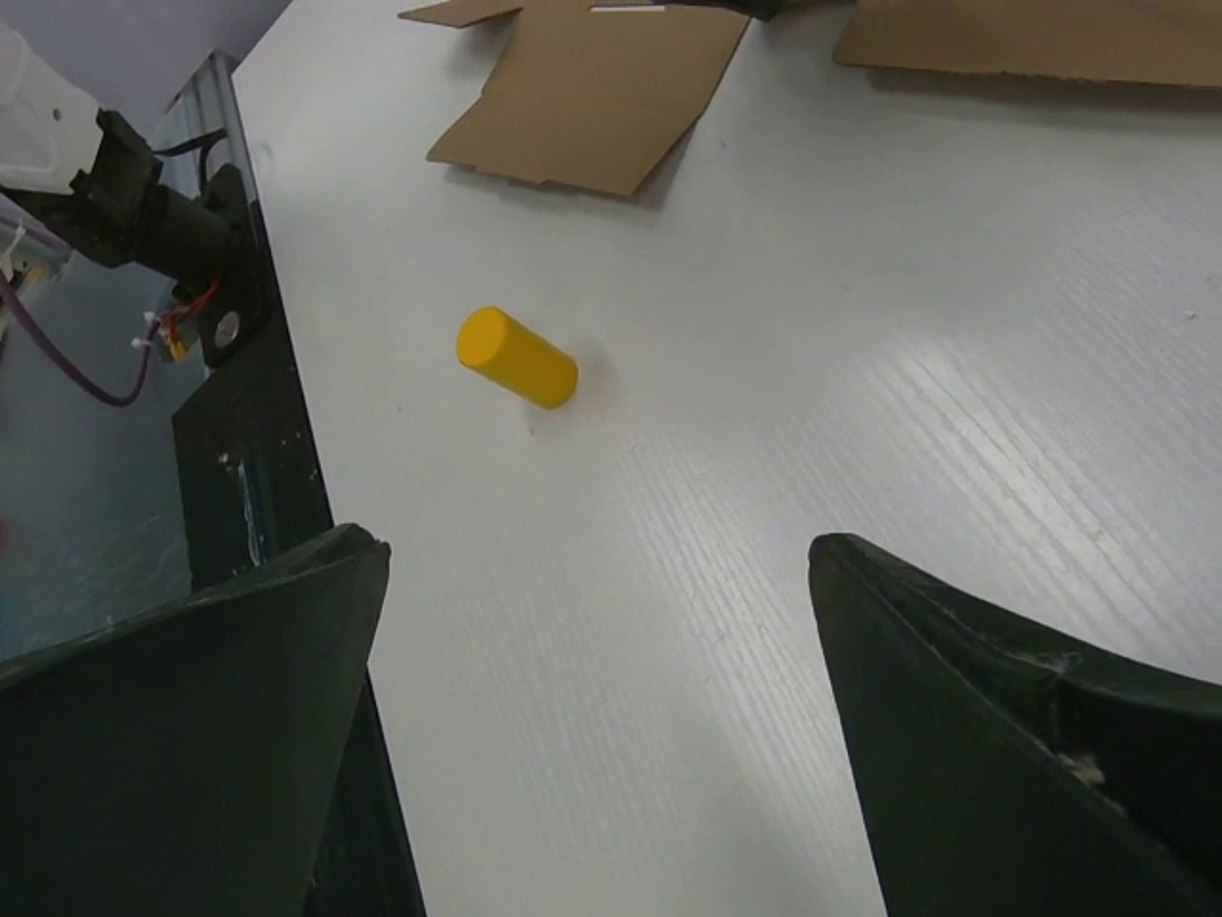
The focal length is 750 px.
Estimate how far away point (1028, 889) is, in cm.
7.6
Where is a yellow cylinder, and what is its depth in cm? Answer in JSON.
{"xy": [499, 344], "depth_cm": 32.8}
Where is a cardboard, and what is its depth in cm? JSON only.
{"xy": [596, 86], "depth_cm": 42.3}
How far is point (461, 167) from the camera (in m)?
0.475
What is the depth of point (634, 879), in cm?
28.7
